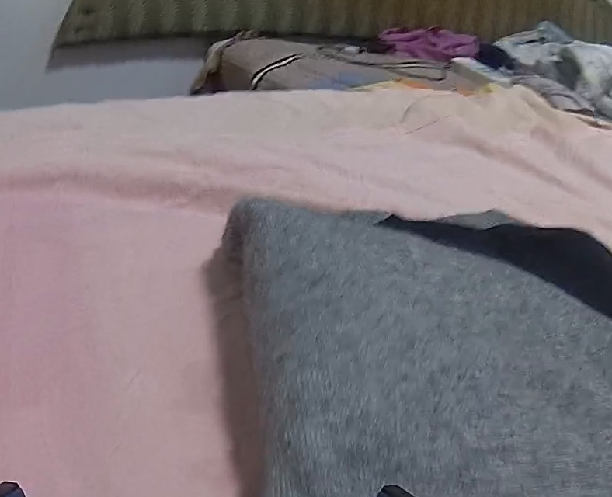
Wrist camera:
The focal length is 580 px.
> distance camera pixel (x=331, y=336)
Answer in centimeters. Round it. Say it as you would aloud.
Nineteen centimetres
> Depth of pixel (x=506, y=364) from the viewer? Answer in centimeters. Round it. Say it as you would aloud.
Twenty centimetres
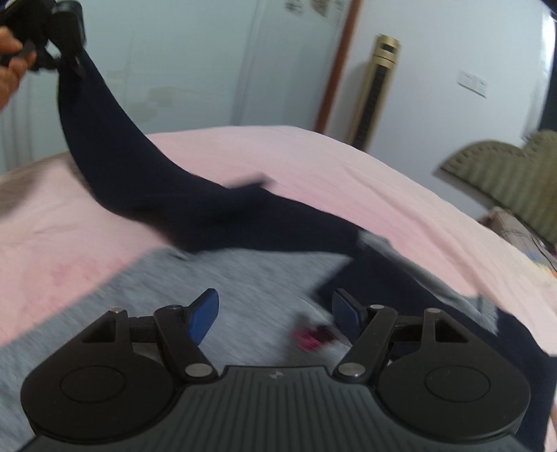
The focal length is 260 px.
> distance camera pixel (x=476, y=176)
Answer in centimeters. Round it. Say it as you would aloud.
One hundred eight centimetres
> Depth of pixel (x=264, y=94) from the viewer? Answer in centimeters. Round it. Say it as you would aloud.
One hundred four centimetres
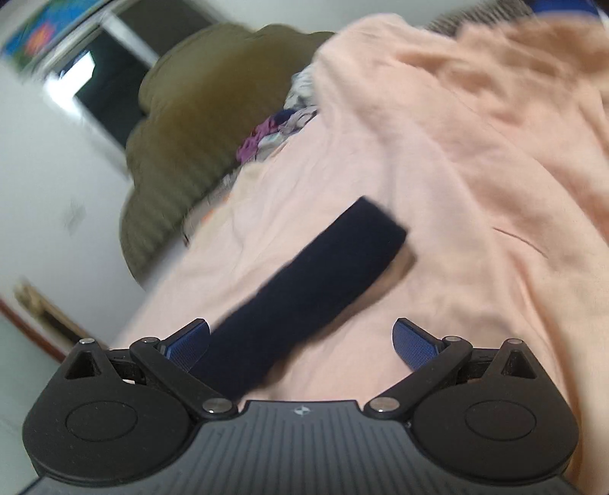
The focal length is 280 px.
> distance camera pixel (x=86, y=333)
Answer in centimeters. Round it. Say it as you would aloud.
One hundred nineteen centimetres
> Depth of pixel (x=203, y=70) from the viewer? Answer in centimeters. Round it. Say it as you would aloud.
One hundred twenty-six centimetres
